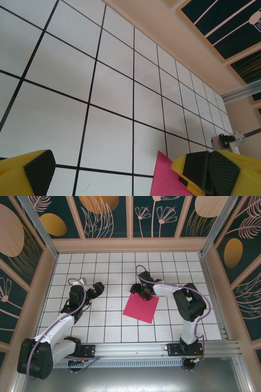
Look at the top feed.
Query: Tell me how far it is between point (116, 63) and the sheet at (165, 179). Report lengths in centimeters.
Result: Roughly 26.2cm in a straight line.
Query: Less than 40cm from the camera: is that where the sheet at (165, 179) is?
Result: yes
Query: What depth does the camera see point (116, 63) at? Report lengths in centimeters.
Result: Close to 35.6cm.
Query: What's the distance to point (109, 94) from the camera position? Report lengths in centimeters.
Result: Estimated at 30.8cm.
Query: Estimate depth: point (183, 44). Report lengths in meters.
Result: The camera is 0.575m from point (183, 44).
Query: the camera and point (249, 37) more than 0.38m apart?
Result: yes
